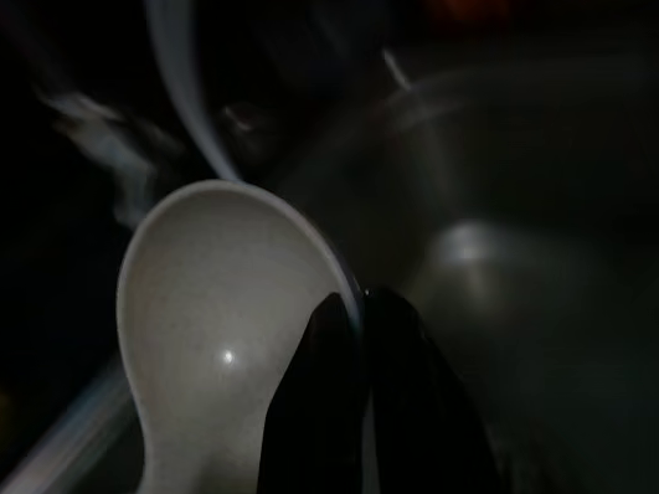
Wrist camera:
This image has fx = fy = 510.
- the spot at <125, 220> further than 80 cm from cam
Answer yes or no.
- no
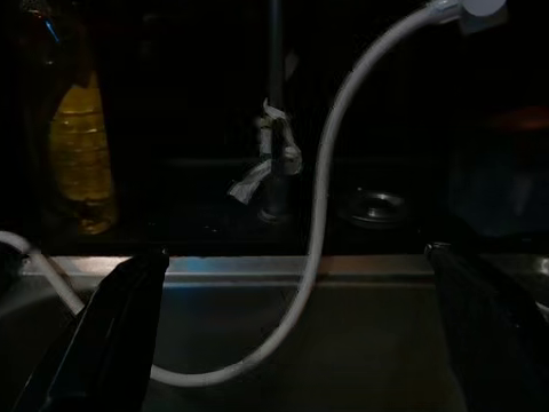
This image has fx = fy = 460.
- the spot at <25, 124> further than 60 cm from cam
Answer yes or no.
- no
